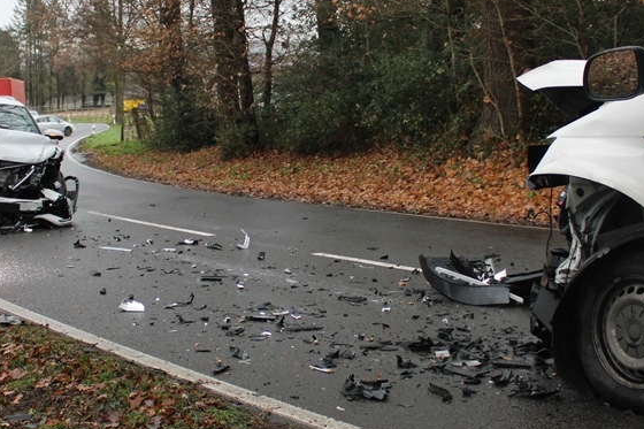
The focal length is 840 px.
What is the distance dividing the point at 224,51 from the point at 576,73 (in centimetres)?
1907

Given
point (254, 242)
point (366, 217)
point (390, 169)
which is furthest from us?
point (390, 169)

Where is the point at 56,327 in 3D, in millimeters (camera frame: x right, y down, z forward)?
(-2093, 889, 6560)

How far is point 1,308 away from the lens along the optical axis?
7.25m

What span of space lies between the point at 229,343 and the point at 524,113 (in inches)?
423

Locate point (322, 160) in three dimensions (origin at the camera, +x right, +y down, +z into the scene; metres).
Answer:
(0.00, -1.31, 20.44)

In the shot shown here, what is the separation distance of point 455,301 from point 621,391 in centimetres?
252

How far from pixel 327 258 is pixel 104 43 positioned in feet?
94.7

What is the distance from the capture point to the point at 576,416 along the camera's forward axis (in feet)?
14.5

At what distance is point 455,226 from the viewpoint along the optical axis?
36.2 ft

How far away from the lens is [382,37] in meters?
19.9

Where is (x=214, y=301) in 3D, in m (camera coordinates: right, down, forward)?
(-0.94, 0.76, 7.32)

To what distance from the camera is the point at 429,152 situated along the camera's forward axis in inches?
690

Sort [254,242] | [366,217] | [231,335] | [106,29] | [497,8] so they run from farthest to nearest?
1. [106,29]
2. [497,8]
3. [366,217]
4. [254,242]
5. [231,335]

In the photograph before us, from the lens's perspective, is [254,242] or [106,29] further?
[106,29]

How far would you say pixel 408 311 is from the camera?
6725mm

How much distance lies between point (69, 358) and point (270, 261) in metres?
3.76

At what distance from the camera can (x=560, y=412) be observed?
4.52 meters

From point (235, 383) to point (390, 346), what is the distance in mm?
1186

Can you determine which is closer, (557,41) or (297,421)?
(297,421)

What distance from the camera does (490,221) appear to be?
11.5 meters

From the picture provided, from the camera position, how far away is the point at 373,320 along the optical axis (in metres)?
6.49
